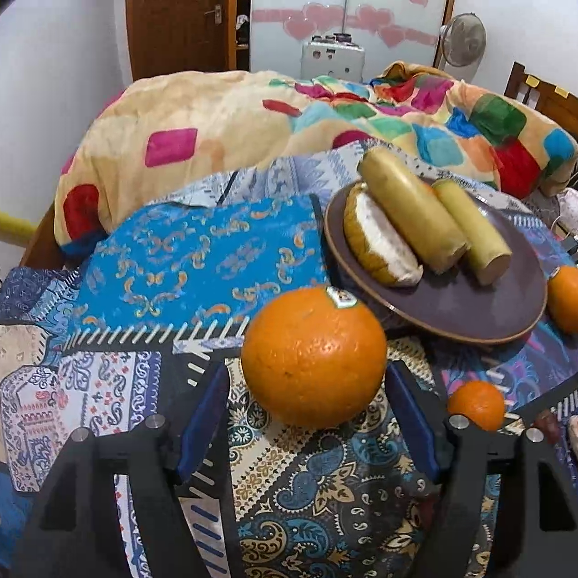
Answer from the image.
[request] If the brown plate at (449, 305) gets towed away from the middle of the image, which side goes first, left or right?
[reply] right
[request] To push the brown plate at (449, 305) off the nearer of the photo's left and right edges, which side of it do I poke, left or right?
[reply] left
